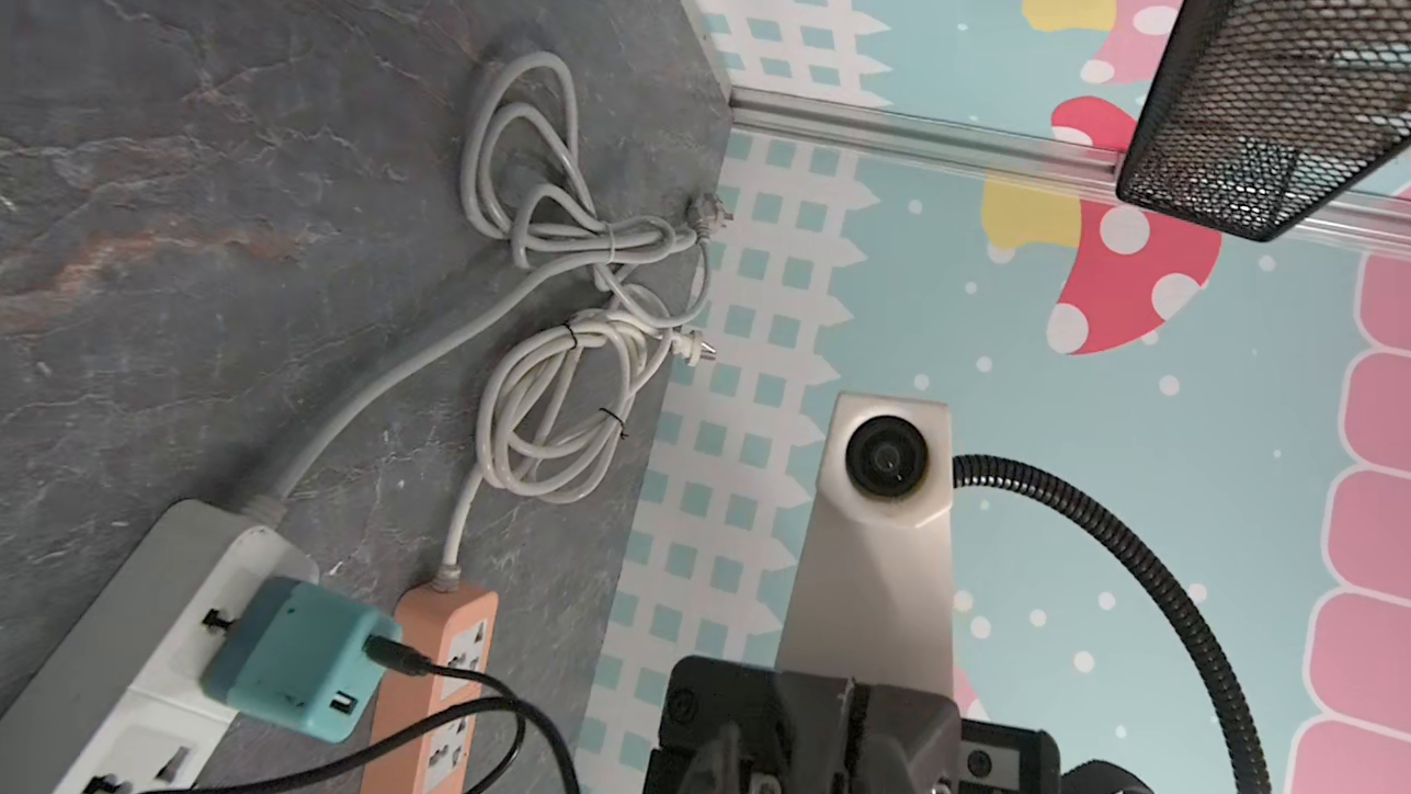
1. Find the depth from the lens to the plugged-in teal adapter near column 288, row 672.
0.244 metres
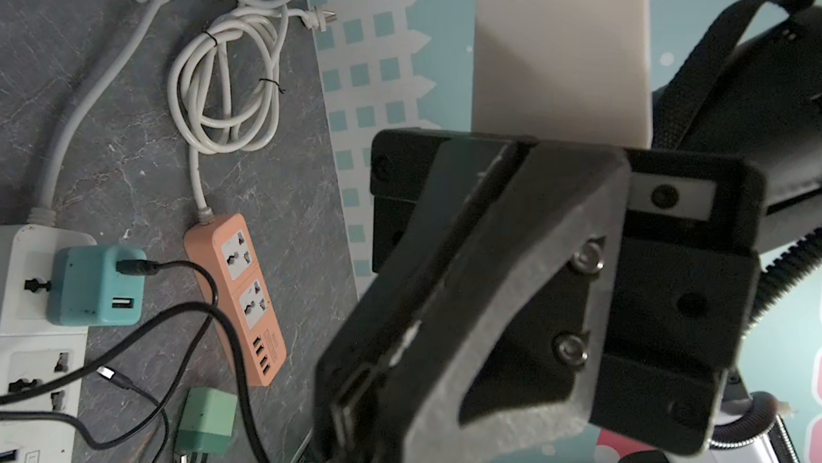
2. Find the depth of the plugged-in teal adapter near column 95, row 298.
0.230 metres
